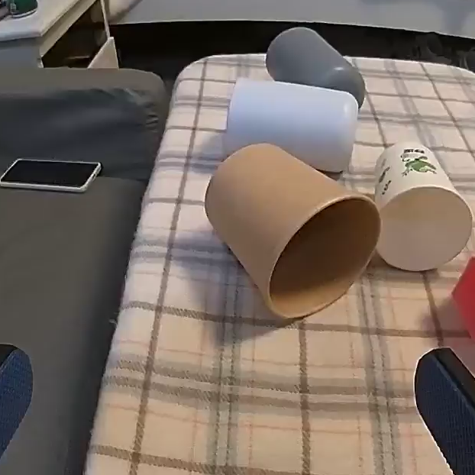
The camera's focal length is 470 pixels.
### Can I get the width of the brown paper cup?
(A) 7.4 cm
(B) 11.4 cm
A

### What's the camera's distance to the phone?
(A) 71.3 cm
(B) 100.1 cm
A

### The brown paper cup — how long is it?
(A) 11.5 cm
(B) 19.5 cm
A

### Find the depth of the brown paper cup.
(A) 63.2 cm
(B) 31.8 cm
(C) 125.5 cm
(D) 16.0 cm
B

